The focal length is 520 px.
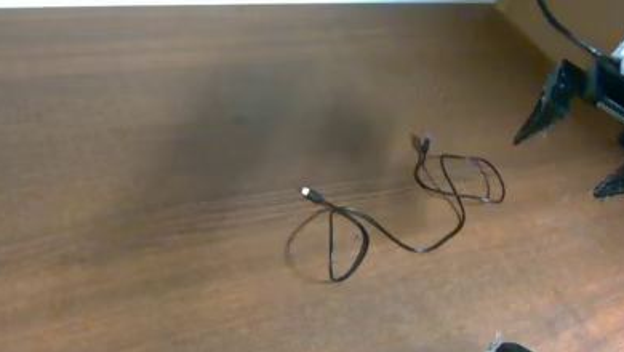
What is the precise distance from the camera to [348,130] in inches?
28.93

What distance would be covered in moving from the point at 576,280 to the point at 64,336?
0.607 metres

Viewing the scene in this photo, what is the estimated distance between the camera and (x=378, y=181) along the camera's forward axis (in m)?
0.686

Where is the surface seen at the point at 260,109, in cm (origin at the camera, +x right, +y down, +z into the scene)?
(-7.2, -9.0, 70.2)

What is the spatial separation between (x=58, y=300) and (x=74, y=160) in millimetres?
168

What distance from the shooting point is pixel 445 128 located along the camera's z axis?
0.814m

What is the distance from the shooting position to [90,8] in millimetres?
726

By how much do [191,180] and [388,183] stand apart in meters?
0.259

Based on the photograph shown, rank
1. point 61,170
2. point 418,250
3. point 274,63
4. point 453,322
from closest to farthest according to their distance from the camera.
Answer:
point 61,170, point 453,322, point 418,250, point 274,63

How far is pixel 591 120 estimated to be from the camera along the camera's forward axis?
97.7cm

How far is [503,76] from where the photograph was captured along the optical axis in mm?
981

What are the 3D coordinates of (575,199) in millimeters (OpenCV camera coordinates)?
(380, 34, 806)

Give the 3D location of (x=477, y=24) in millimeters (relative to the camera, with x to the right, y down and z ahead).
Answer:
(325, -301, 1084)

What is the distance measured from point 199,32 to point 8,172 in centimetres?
36.9

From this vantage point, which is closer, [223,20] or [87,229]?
[87,229]

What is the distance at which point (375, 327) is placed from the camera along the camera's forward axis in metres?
0.544

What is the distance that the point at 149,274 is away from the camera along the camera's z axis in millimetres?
491

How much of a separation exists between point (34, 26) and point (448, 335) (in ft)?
2.118

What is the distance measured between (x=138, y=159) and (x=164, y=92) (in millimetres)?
125

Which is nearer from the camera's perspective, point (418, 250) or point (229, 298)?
point (229, 298)

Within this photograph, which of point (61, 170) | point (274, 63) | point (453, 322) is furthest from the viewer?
point (274, 63)

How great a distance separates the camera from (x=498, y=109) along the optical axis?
89.8cm

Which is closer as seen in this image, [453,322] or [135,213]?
[135,213]
